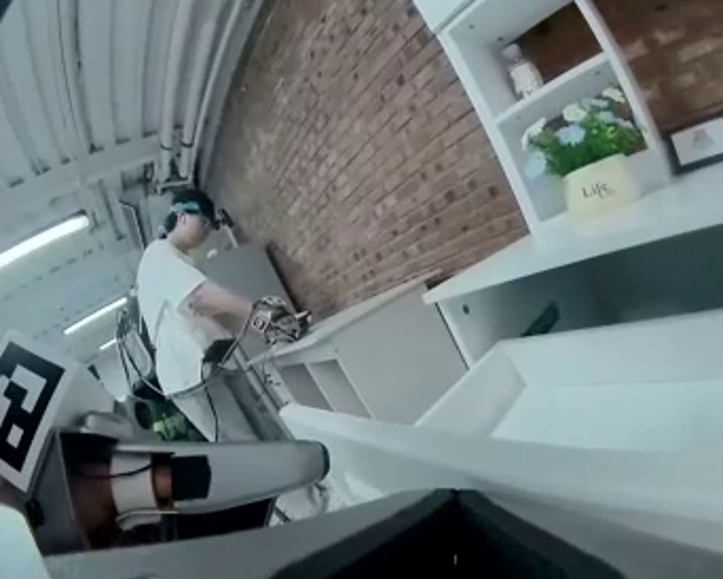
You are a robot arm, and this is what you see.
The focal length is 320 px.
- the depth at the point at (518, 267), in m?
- about 0.304 m
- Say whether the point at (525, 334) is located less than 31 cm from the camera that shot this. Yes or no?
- no
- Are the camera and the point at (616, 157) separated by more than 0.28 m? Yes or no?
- yes
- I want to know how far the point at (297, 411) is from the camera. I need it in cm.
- about 29.0 cm
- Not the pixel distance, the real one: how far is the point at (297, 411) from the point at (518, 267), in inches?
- about 10.3 in
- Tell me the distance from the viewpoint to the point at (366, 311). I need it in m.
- about 1.064 m
